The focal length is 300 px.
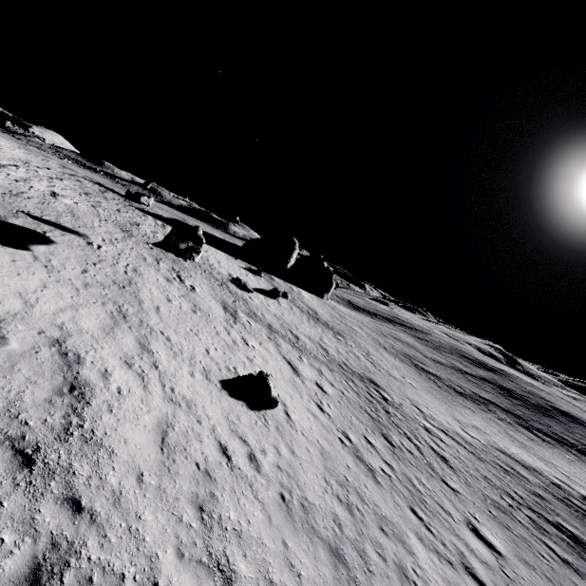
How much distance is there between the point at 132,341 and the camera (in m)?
11.5

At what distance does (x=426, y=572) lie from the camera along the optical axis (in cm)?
961

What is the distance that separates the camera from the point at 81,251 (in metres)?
15.8

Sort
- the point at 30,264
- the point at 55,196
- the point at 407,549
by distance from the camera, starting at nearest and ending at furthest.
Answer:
1. the point at 407,549
2. the point at 30,264
3. the point at 55,196

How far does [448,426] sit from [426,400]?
4782 millimetres

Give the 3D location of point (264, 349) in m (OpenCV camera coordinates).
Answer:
(-1.74, 3.57, 18.97)

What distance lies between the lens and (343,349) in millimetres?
32947

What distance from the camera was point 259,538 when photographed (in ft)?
24.5

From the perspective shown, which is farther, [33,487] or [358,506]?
[358,506]

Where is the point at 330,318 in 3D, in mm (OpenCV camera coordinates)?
(5756, 3898, 45424)

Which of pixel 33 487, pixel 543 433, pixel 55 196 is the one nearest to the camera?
pixel 33 487

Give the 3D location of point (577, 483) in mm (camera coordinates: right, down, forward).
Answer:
(24781, 16613, 26167)

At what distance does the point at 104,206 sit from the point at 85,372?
71.2 feet

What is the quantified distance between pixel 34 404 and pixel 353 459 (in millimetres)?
11645

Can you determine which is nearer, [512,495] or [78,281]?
[78,281]

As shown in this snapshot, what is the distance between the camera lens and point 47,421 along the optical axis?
22.8 ft

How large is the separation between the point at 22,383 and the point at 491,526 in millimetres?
19390

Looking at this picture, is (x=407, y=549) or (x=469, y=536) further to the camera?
(x=469, y=536)

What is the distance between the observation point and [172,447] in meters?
8.36

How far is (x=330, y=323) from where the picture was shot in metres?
42.4

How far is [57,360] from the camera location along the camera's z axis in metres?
8.61

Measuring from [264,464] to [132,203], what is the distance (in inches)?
1310

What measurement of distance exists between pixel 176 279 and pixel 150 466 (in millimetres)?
14679
